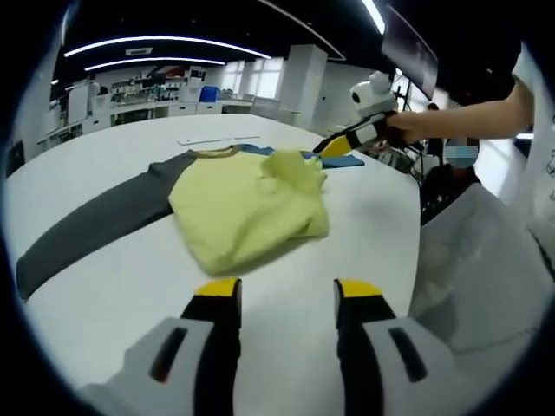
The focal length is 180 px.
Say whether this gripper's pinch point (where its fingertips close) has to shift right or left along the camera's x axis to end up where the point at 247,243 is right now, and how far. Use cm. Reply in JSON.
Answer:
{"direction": "left", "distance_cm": 3.5}

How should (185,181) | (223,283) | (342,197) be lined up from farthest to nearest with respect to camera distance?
(342,197) > (185,181) > (223,283)

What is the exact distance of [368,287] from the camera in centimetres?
9.3

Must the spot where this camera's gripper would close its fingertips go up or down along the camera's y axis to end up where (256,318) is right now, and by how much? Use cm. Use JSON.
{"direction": "down", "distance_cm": 4.2}

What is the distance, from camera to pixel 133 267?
0.124m

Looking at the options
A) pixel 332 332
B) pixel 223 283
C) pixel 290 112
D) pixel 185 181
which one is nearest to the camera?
pixel 223 283

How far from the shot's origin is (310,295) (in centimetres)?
15.4

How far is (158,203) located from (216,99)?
9.101 feet

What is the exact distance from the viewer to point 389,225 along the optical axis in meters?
0.294

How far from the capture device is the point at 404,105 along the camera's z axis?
4.377 feet

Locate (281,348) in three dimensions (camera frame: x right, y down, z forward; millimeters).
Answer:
(-3, 109, 106)

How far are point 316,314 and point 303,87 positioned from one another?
4708 mm

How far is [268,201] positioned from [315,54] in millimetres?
5000

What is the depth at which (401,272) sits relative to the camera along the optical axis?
19.6 cm

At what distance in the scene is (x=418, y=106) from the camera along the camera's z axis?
10.981 ft

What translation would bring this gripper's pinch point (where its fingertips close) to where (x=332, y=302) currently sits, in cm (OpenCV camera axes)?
(4.7, 4.2, 2.7)

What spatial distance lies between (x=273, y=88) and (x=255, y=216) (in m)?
5.890

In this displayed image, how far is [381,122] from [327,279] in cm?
25.7

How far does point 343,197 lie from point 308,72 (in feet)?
15.092

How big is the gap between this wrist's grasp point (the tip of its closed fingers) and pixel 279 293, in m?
0.040

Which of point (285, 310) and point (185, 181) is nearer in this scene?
point (285, 310)

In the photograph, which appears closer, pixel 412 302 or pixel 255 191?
pixel 412 302

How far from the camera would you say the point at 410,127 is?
0.795 feet

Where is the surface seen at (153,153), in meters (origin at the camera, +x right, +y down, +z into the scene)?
(-0.321, -0.121, 0.346)

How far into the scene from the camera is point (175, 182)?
25.6 cm

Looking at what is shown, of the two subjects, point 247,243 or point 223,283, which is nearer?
point 223,283

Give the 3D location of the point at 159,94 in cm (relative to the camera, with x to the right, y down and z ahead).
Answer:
(-370.3, -323.5, 369.6)
